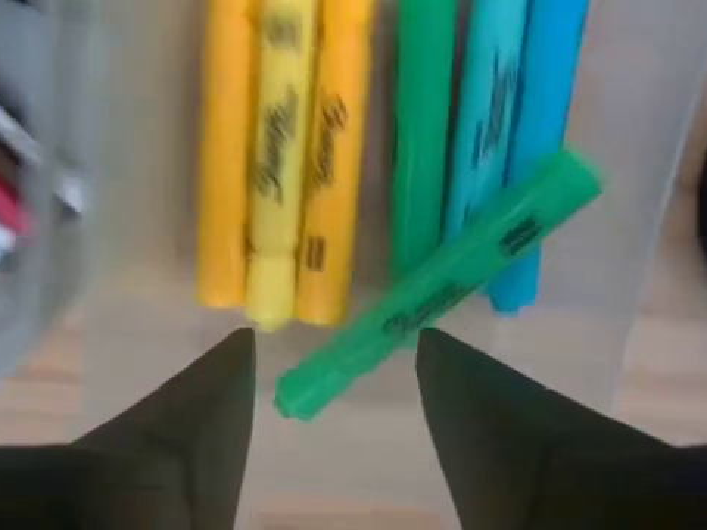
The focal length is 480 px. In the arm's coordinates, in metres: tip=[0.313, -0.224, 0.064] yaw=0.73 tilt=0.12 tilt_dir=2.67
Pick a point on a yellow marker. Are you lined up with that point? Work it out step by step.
Yellow marker: pixel (326, 256)
Where the gripper would land: (334, 287)
Error right in the image: about -0.003 m
Error up in the image: about 0.010 m
Image right, in the arm's axes = (cos(yaw), sin(yaw)) = (cos(0.73), sin(0.73)) = (0.745, 0.667)
Image up, in the arm's axes = (-sin(yaw), cos(yaw)) = (-0.667, 0.745)
Move = error right * image right + error up * image up = -0.003 * (0.745, 0.667) + 0.010 * (-0.667, 0.745) = (-0.009, 0.005) m
Target = tip + move = (0.313, -0.224) + (-0.009, 0.005) = (0.304, -0.219) m
Length of the move = sqrt((-0.009)^2 + 0.005^2) = 0.010 m
Lined up (within 0.02 m)? 0.010 < 0.02, so yes
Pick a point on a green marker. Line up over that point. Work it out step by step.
Green marker: pixel (539, 203)
Where the gripper would land: (334, 287)
Error right in the image: about 0.059 m
Error up in the image: about 0.029 m
Image right, in the arm's axes = (cos(yaw), sin(yaw)) = (cos(0.73), sin(0.73)) = (0.745, 0.667)
Image up, in the arm's axes = (-sin(yaw), cos(yaw)) = (-0.667, 0.745)
Move = error right * image right + error up * image up = 0.059 * (0.745, 0.667) + 0.029 * (-0.667, 0.745) = (0.025, 0.061) m
Target = tip + move = (0.313, -0.224) + (0.025, 0.061) = (0.338, -0.163) m
Length of the move = sqrt(0.025^2 + 0.061^2) = 0.066 m
Lined up to begin with (within 0.02 m)? 0.066 >= 0.02, so no
